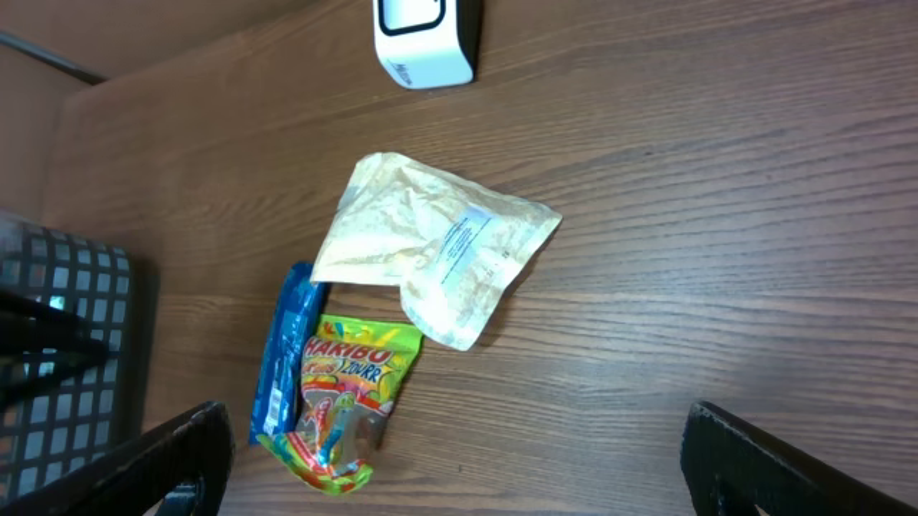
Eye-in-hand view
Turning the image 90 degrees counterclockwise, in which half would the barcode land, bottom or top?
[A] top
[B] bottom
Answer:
B
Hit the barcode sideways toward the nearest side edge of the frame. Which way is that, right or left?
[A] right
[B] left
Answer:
B
